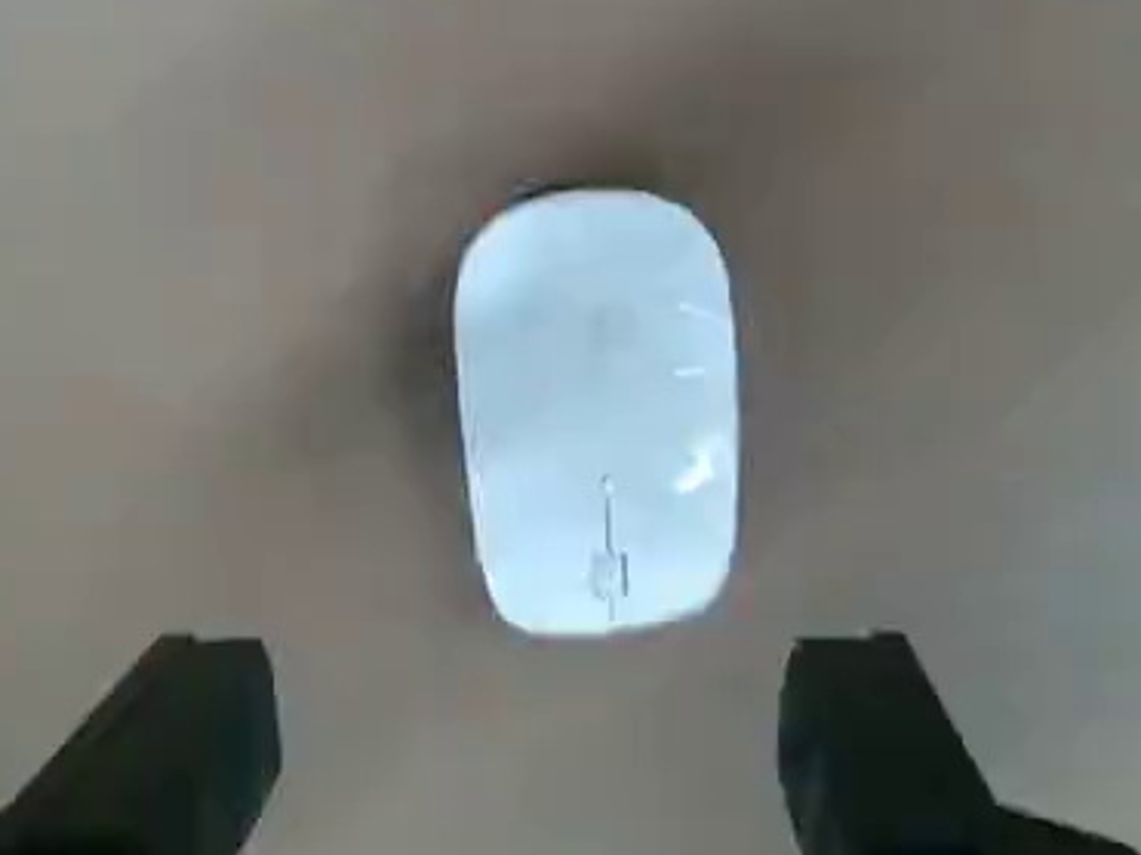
I'm about to grab the mouse at column 595, row 324. How wide is it (metres)?
=> 0.055 m
Looking at this photo, what's the depth of the mouse at column 595, row 324 (metres)?
=> 0.232 m
